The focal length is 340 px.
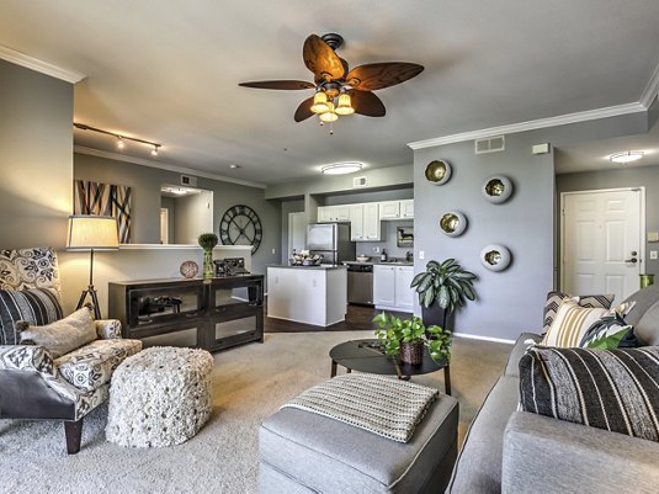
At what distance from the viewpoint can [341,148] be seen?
5.12 m

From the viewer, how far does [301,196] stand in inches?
306

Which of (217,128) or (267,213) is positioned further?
(267,213)

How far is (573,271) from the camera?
531 centimetres

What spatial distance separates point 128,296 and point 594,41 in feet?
13.6

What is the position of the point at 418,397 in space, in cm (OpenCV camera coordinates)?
(38, 64, 148)

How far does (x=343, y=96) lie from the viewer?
250cm

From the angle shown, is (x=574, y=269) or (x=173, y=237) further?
(x=173, y=237)

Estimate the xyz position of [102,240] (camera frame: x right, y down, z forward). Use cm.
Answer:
(-176, -5, 260)

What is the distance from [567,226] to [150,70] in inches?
230

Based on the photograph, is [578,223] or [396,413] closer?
[396,413]

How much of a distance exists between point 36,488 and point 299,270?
381 centimetres

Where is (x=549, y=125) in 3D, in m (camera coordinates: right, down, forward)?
(2.52, -1.40, 4.02)

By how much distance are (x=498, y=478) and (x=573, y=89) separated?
3.58 metres

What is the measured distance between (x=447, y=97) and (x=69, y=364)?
3697 mm

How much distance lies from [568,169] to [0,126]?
6.48m

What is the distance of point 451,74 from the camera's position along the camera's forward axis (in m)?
2.96

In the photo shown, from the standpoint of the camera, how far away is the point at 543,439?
0.81 meters

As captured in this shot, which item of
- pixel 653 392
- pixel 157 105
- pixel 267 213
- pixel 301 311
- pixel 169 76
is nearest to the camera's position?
pixel 653 392

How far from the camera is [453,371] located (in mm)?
3238

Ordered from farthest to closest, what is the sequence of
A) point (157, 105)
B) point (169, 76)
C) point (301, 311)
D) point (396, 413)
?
1. point (301, 311)
2. point (157, 105)
3. point (169, 76)
4. point (396, 413)

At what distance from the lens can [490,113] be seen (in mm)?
3817

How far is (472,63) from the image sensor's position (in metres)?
2.78
